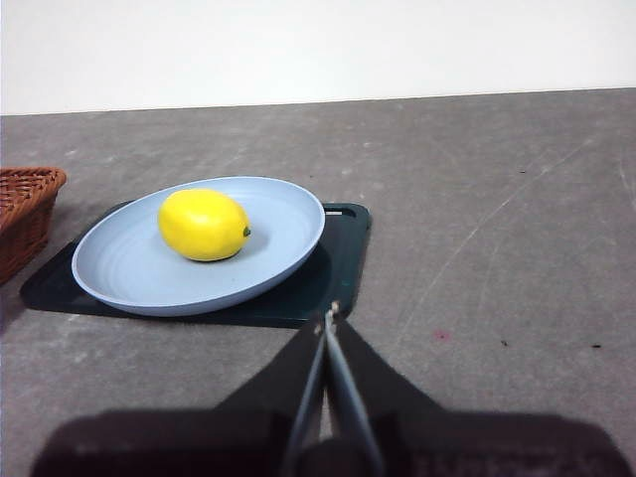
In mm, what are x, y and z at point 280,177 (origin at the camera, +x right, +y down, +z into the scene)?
(-52, -69, 518)

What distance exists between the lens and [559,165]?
1.576 feet

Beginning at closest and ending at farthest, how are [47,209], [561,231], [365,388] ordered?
[365,388] → [561,231] → [47,209]

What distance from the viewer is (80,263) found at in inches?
13.58

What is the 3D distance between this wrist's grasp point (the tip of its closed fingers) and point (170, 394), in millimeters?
184

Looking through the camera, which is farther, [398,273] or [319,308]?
[398,273]

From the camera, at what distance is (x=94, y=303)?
1.096 ft

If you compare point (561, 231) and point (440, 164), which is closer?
point (561, 231)

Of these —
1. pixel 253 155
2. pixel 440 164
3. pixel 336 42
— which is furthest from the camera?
pixel 336 42

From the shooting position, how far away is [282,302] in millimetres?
321

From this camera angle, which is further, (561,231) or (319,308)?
(561,231)

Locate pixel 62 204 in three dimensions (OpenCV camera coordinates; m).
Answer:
(-0.296, -0.037, 0.505)

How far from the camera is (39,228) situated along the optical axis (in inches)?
15.93

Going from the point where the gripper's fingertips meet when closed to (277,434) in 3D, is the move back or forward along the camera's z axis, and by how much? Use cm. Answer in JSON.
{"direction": "back", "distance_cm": 6.0}

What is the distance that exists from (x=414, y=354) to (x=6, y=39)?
35.37 inches

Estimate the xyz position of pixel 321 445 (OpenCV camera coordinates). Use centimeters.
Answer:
(-0.1, 3.8, 8.2)

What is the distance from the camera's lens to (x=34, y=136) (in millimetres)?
725

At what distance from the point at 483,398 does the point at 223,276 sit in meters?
0.20

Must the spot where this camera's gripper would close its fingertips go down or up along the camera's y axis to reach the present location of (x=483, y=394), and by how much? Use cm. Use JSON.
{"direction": "down", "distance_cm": 5.8}

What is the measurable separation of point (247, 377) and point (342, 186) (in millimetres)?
261

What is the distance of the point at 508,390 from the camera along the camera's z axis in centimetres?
25.2

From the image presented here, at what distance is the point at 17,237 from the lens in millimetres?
373

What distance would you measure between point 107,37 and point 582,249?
77.8 centimetres

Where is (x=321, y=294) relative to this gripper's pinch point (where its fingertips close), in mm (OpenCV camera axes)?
(-4, 12, 203)

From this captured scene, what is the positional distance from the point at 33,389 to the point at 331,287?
0.660 feet

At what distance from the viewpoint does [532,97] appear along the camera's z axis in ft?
2.23

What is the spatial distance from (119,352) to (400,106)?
0.55m
